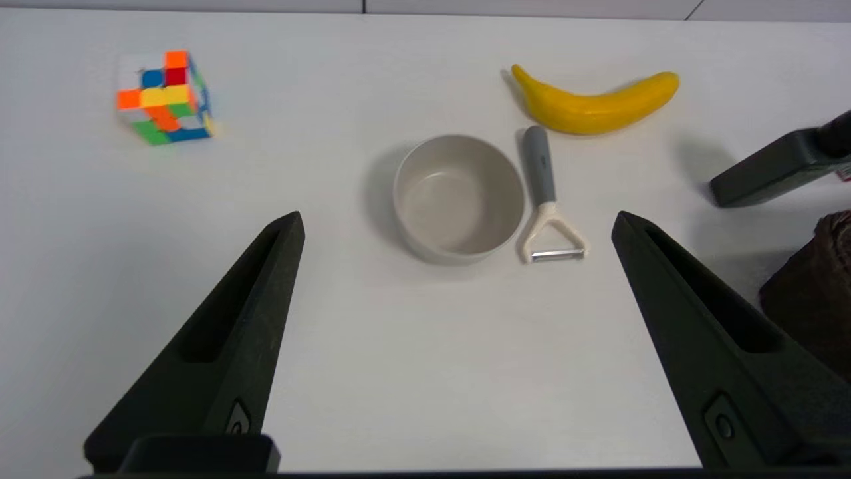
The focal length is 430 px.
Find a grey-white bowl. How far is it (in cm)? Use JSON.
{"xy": [458, 196], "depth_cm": 41.5}
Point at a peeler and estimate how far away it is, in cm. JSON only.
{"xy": [549, 200], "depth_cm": 41.7}
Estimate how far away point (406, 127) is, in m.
0.440
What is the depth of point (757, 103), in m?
0.518
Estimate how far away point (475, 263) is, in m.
0.404
